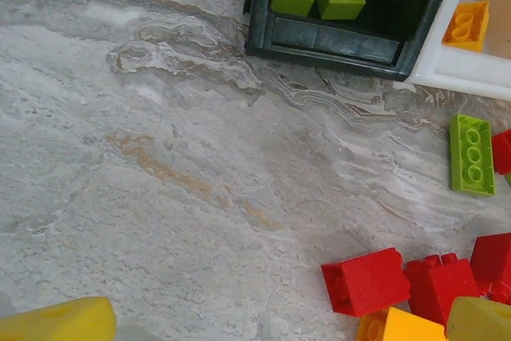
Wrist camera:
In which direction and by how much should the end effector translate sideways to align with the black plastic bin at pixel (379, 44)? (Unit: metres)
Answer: 0.067m to the right
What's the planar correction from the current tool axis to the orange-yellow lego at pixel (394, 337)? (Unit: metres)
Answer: 0.066m to the right, then 0.086m down
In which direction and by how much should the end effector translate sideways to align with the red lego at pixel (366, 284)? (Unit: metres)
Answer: 0.050m to the right
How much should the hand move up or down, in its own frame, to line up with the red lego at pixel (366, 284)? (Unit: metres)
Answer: 0.061m down
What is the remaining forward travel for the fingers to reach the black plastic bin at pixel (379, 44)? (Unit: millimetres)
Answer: 182mm
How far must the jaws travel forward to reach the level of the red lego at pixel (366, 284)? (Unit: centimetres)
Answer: 8.3cm
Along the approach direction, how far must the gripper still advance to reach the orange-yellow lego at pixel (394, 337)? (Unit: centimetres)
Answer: 6.8cm
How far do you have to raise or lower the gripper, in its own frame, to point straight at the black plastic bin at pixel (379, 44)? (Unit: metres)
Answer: 0.063m up
